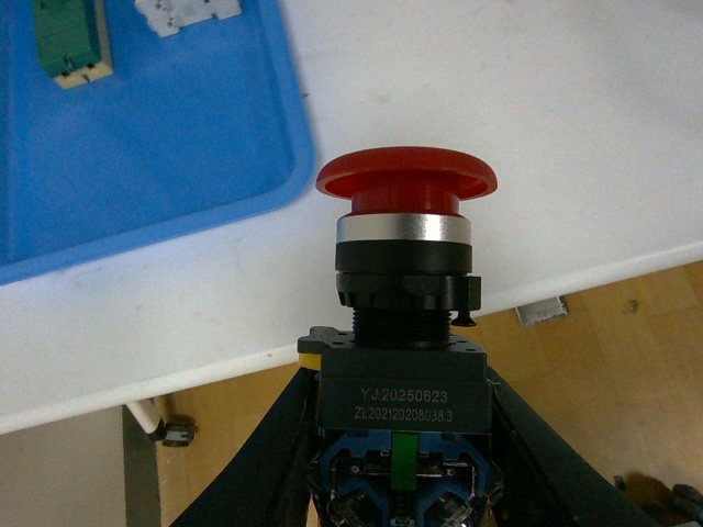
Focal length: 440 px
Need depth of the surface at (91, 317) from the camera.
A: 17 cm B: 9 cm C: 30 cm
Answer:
C
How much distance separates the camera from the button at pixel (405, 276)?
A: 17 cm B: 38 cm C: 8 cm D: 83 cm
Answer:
C
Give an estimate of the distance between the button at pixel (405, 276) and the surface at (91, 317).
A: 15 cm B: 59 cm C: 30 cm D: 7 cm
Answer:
C
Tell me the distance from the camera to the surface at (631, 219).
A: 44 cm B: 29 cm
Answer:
B
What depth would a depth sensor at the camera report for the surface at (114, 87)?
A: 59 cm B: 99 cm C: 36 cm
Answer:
C
